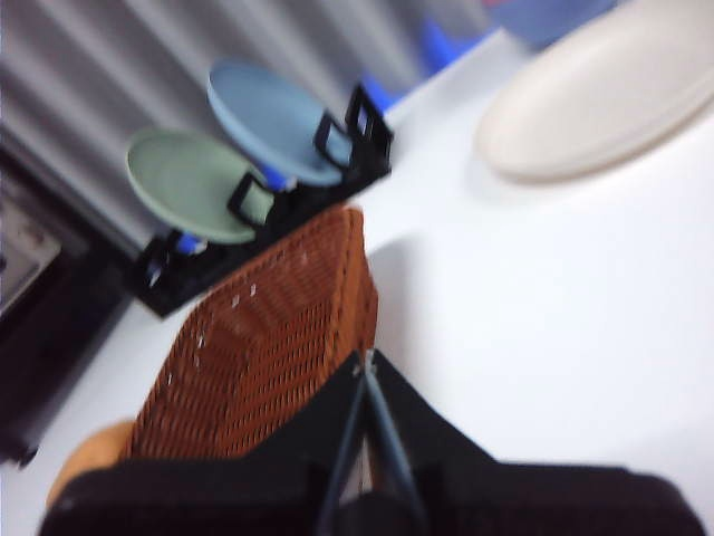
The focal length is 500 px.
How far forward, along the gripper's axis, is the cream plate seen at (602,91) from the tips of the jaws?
Roughly 33.0 cm ahead of the tips.
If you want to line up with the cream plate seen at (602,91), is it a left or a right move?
Right!
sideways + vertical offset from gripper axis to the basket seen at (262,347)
Go 9.3 cm to the left and 15.8 cm down.
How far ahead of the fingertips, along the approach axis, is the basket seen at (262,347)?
Around 28.9 cm to go.
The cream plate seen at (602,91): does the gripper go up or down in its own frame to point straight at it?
It's up in the gripper's frame.
